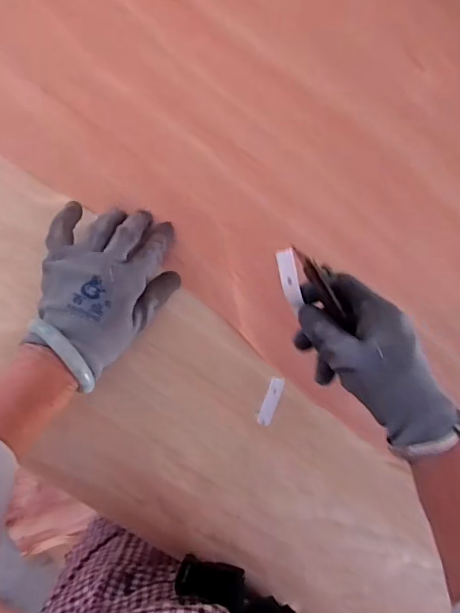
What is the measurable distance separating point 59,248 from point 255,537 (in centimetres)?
32.5

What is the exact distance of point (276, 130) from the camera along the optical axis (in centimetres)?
47.2

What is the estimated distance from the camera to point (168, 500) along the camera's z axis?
1.403 feet

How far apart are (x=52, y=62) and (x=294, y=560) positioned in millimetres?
521

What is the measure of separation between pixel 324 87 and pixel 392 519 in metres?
0.429

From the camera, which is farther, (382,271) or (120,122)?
(382,271)

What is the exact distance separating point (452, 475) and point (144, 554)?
0.387 meters

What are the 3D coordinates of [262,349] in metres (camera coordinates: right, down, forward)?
(0.030, 0.041, 0.442)

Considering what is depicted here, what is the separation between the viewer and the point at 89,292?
373mm

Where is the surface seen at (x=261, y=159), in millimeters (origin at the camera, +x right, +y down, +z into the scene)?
(30, -144, 469)

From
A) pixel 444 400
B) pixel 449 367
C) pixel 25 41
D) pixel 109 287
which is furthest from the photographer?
pixel 449 367

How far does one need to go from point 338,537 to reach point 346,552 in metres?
0.017

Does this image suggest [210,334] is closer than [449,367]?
Yes

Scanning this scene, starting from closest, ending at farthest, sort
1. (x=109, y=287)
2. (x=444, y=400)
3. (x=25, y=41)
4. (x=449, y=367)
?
(x=444, y=400) → (x=109, y=287) → (x=25, y=41) → (x=449, y=367)

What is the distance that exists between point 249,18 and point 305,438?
411 mm

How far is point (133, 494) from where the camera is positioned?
1.399 ft

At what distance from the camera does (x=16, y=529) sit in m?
1.131

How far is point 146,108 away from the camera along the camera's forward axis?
0.445m

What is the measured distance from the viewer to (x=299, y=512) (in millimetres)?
455

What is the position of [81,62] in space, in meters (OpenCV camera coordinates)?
(-0.138, -0.224, 0.433)

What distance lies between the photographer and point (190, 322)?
44.0cm

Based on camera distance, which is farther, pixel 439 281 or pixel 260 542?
pixel 439 281

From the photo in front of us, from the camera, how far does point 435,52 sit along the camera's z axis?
0.479m
